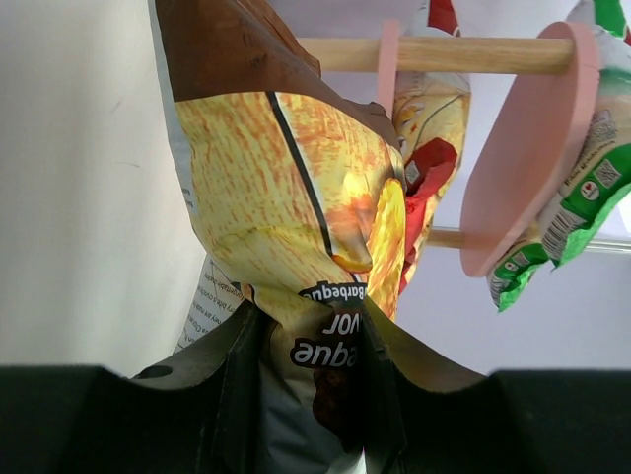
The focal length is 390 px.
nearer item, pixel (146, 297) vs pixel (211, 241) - pixel (211, 241)
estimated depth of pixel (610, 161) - 307 millimeters
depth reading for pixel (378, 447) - 67 millimeters
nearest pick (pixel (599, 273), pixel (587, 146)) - pixel (587, 146)
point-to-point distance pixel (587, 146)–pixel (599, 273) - 865 millimeters
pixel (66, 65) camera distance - 219 millimeters
